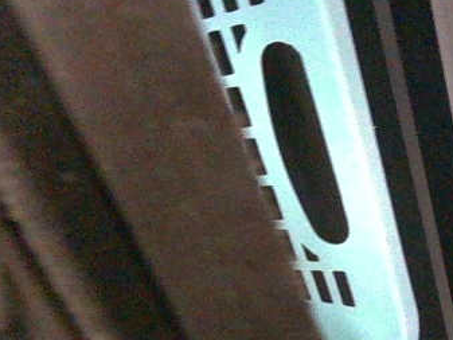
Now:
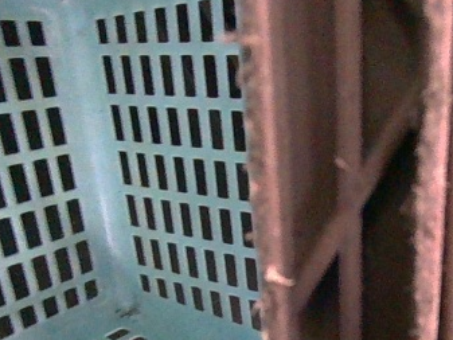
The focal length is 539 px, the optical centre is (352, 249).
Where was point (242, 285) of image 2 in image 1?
out of view
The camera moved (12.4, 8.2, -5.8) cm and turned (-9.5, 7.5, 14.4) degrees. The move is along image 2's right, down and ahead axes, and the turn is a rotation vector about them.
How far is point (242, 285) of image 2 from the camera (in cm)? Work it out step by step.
Match in image 1: out of view, so can't triangulate
Depth by eye ≈ 32.2 cm
